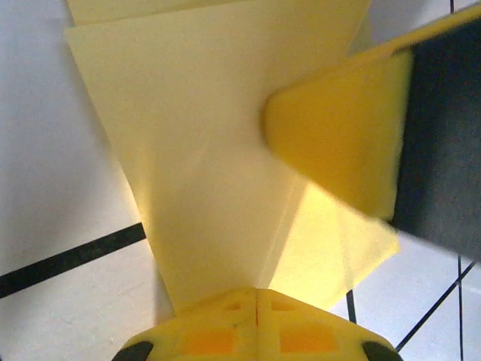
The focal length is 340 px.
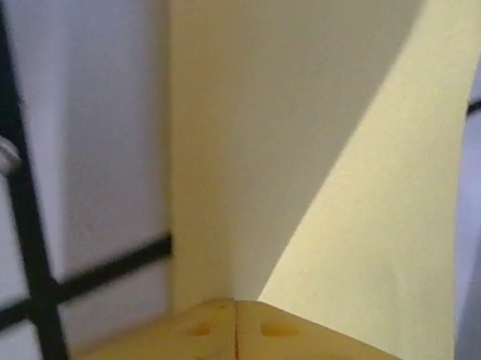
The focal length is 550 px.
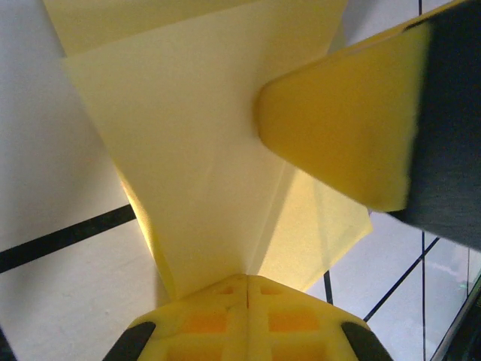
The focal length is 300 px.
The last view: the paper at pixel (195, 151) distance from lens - 7.9cm
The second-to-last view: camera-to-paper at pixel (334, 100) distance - 10.9cm
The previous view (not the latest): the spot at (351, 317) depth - 12.6cm
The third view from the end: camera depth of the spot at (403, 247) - 14.6cm
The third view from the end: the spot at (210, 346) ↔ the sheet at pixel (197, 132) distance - 4.9cm
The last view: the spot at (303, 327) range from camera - 7.2cm
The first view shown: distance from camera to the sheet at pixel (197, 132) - 8.1cm
